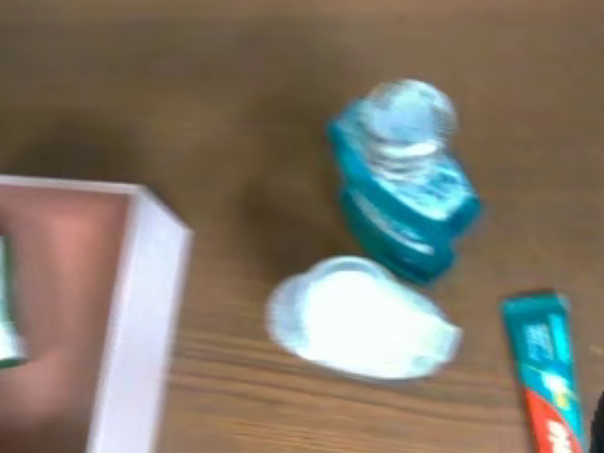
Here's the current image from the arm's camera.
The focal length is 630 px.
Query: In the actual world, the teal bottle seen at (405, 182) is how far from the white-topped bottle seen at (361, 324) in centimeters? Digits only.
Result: 6.7
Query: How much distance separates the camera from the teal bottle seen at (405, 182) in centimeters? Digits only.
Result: 26.5
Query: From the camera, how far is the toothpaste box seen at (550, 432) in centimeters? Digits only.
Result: 35.1
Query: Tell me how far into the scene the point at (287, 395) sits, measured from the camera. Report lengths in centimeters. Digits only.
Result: 38.6
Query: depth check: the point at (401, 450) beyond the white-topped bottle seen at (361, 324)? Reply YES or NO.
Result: YES
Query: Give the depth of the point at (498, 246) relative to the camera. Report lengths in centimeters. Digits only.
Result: 39.7
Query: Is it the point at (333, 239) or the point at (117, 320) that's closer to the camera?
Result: point at (117, 320)
